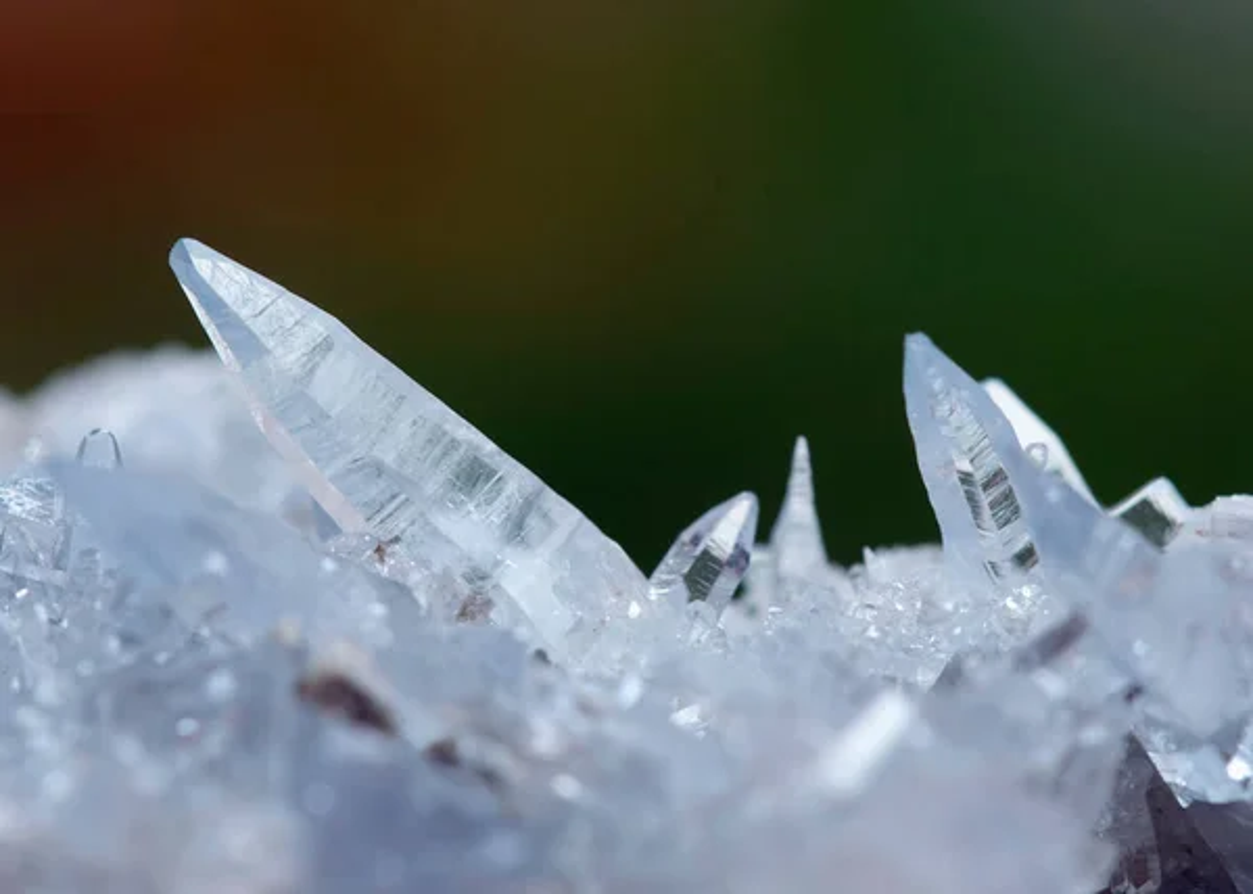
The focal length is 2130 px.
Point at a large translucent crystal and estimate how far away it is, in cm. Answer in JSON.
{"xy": [414, 466], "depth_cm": 6.2}
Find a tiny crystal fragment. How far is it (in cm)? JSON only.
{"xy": [708, 556], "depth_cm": 6.5}
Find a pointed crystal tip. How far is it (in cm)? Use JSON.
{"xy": [798, 521], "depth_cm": 8.2}
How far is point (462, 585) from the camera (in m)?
0.061
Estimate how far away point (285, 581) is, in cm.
5.3
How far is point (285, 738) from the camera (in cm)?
4.9
